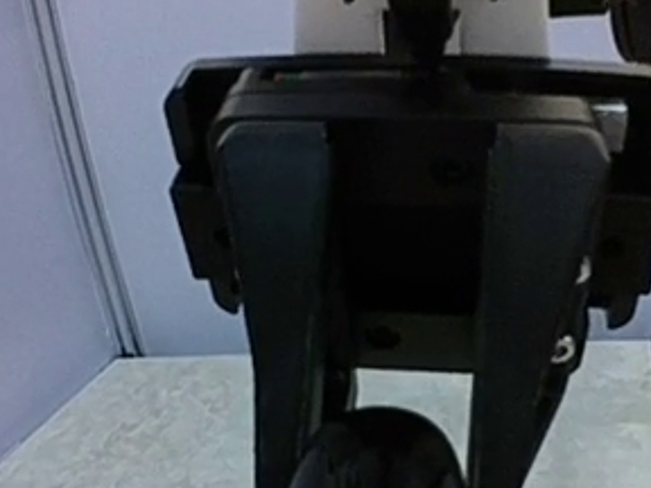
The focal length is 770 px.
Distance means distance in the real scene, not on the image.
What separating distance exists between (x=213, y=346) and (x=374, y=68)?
37.58 inches

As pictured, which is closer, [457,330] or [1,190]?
[457,330]

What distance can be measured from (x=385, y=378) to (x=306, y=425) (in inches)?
28.90

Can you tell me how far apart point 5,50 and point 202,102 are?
34.76 inches

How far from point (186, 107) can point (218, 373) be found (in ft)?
2.643

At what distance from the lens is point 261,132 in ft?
0.430

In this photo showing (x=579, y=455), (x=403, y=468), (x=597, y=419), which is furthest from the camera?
(x=597, y=419)

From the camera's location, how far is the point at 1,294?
876mm

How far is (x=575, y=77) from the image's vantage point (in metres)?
0.141

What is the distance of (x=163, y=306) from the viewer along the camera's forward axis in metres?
1.076

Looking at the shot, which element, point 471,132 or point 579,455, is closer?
point 471,132

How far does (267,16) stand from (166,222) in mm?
315

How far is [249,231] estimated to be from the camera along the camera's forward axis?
0.406 ft

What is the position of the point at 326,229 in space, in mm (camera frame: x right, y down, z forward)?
(0, -2, 125)

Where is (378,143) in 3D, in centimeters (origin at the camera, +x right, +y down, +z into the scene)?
(0.9, -1.8, 13.5)

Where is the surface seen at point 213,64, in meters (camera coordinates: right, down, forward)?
(-0.023, -0.037, 0.154)

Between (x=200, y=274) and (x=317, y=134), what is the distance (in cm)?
6.4

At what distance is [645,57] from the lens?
46.2 centimetres

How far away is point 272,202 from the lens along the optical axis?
12.5cm

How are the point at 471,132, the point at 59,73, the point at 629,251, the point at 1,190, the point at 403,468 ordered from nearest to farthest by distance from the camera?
the point at 403,468 < the point at 471,132 < the point at 629,251 < the point at 1,190 < the point at 59,73

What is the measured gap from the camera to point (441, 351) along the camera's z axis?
165 mm

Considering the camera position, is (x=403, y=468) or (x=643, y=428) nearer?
(x=403, y=468)

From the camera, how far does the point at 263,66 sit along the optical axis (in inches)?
6.00
